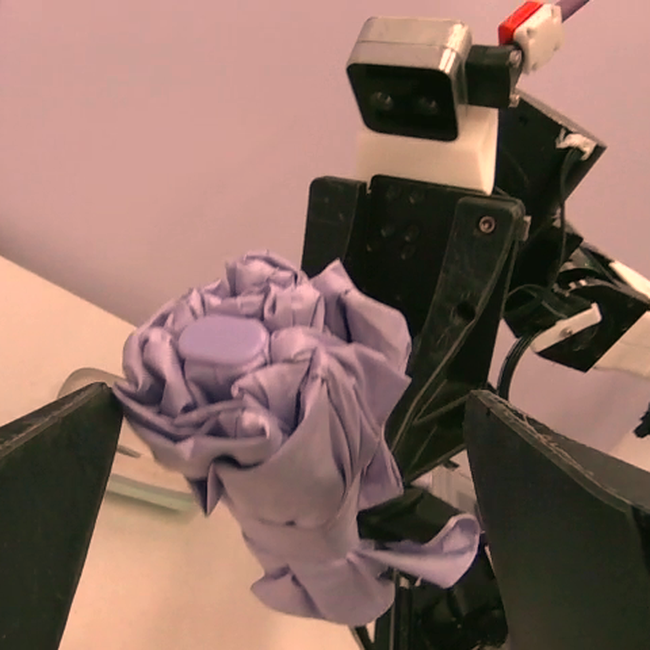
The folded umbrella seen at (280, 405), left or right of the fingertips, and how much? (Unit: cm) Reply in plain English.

Around 0.1 cm left.

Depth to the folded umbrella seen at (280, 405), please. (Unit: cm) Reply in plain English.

Its depth is about 12.9 cm.

